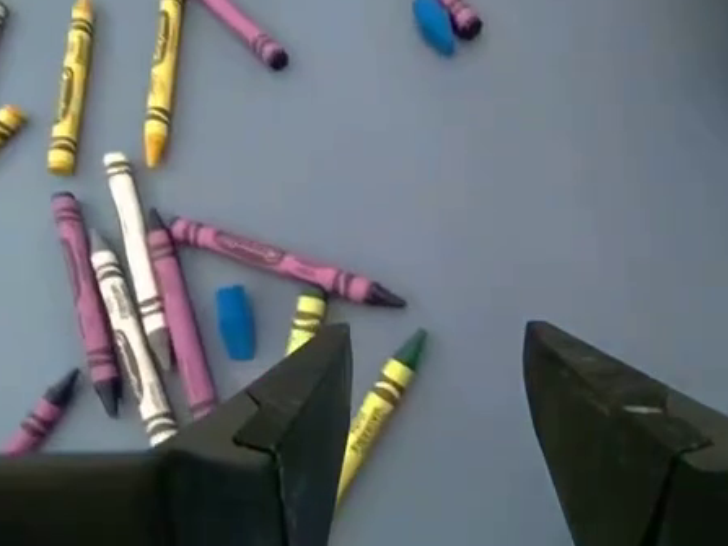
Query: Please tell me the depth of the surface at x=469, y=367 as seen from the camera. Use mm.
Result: ~164 mm
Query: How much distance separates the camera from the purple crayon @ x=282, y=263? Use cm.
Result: ~18.4 cm
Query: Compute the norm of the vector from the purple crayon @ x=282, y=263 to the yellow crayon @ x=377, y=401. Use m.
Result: ~0.057 m
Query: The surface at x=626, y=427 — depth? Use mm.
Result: ~66 mm
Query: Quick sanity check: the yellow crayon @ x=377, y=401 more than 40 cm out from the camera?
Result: No
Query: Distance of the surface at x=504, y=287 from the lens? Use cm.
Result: ~16.9 cm
